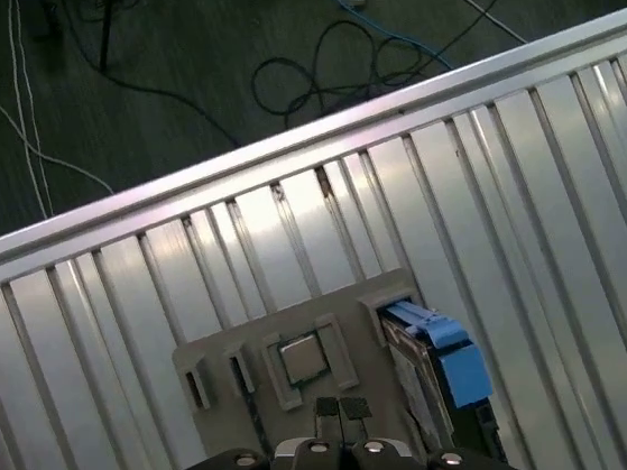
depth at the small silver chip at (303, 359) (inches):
14
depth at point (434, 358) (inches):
9
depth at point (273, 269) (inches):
15
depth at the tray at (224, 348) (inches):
14
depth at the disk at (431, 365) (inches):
9
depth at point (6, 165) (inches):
47
